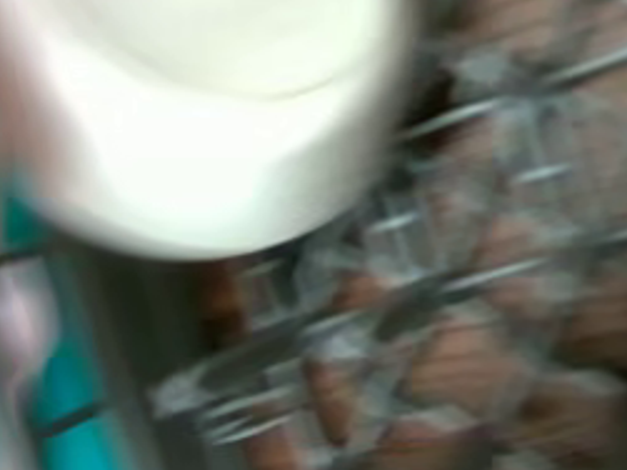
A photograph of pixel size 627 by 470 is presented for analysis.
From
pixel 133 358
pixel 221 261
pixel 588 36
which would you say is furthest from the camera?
pixel 221 261

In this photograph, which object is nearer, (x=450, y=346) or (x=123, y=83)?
(x=123, y=83)

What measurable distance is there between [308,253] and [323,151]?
0.09 meters

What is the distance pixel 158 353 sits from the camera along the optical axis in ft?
0.98

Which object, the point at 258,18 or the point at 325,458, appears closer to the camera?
the point at 258,18

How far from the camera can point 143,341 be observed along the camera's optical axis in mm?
294

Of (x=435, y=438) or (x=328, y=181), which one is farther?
(x=435, y=438)

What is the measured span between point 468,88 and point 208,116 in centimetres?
10.8

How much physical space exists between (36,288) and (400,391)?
159mm

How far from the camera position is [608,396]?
0.25m

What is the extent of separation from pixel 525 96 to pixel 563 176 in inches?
1.11

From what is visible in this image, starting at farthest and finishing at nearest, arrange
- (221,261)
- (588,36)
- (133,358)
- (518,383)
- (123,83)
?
(221,261), (133,358), (518,383), (588,36), (123,83)

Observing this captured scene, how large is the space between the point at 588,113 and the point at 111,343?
17.3cm

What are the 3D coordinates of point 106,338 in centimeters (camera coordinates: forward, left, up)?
(27.7, 6.8, -3.4)

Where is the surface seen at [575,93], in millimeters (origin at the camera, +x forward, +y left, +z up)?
(246, -82, 44)

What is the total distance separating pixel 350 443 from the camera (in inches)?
11.57

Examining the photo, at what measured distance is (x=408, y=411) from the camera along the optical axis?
0.933 feet

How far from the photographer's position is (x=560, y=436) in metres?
0.26

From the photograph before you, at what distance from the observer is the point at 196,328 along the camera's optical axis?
0.32m

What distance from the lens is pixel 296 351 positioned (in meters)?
0.28

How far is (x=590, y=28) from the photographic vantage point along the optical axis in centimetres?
24.3

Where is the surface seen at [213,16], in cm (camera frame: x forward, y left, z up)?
(18.9, 2.2, 5.0)
